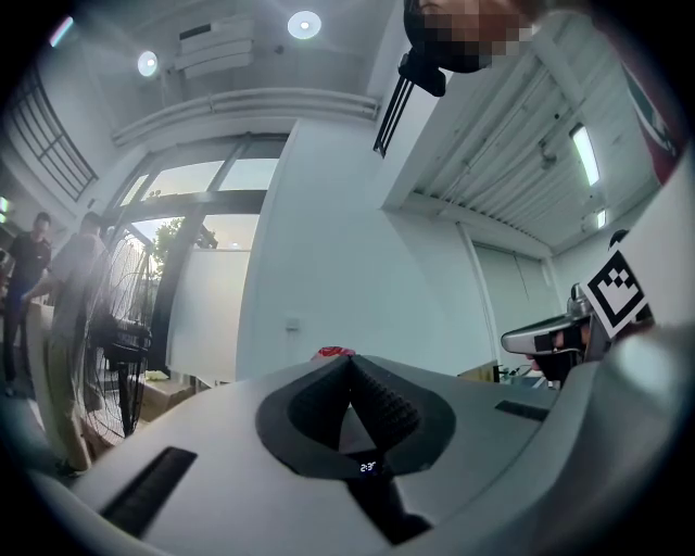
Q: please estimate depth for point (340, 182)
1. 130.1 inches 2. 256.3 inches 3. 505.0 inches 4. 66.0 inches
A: 4.
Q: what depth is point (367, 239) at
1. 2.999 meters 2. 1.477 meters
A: 2.
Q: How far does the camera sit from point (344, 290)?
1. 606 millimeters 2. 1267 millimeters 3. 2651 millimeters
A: 2.
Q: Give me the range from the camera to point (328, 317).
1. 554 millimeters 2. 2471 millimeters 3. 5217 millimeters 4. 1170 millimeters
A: 4.
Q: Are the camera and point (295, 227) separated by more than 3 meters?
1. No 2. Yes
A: 1.
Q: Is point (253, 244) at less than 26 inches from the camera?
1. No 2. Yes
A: 1.
